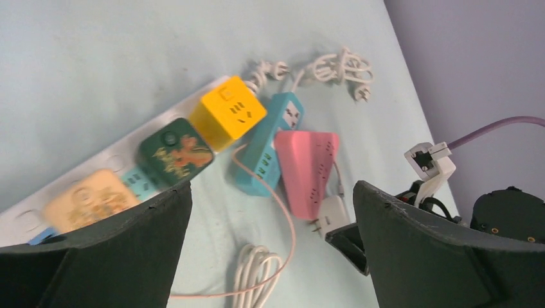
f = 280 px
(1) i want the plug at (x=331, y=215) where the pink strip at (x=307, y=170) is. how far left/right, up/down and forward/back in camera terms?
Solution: left: 4.4 centimetres; up: 7.5 centimetres; back: 4.7 centimetres
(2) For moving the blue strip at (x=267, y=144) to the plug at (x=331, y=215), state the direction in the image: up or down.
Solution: down
